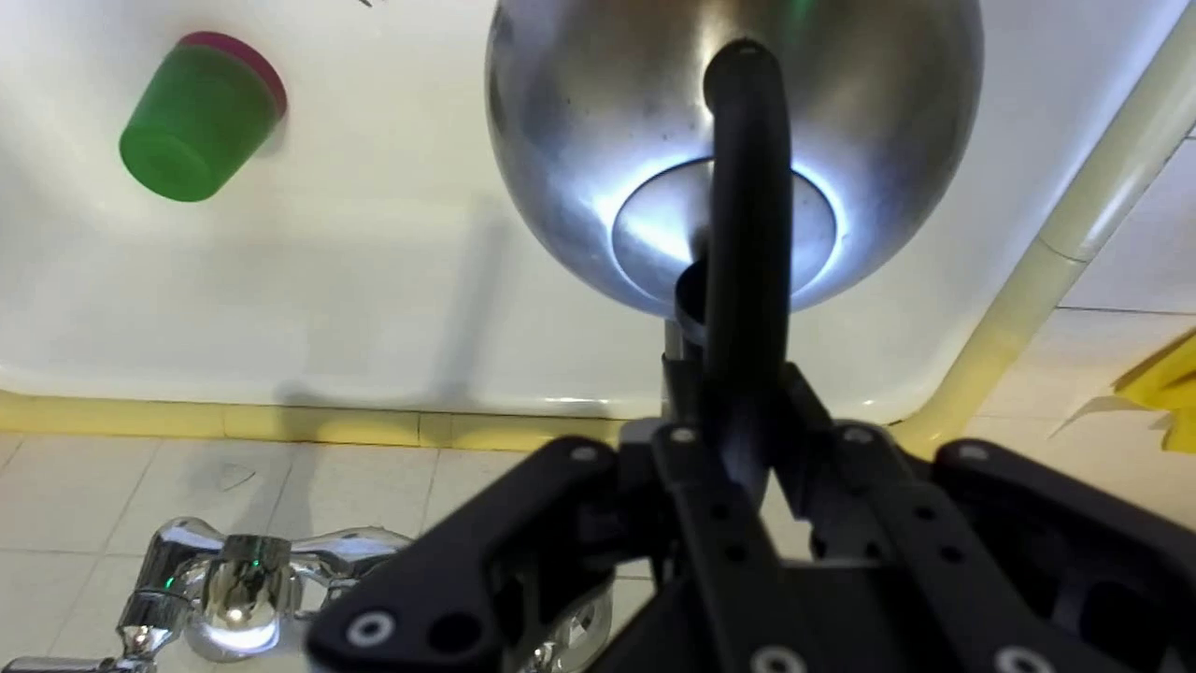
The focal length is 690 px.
camera depth of the green cup at (192,121) - 0.423m
distance from the green cup at (192,121) to the chrome faucet at (244,597) - 0.285m
the handle at (748,223) observed depth - 0.146m
